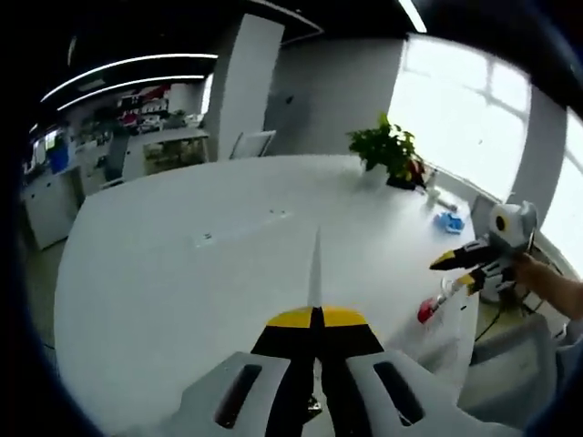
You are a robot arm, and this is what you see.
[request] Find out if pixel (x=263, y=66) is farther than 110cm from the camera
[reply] yes
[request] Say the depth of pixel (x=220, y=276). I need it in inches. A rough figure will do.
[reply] I'd estimate 12in.
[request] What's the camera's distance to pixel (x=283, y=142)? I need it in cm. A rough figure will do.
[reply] 285cm or so.
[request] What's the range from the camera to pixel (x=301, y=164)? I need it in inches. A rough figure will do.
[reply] It's 41in away.
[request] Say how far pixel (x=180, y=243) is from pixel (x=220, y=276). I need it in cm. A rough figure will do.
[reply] About 14cm.
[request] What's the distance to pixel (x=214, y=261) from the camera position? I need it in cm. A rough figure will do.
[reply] I'd estimate 34cm.
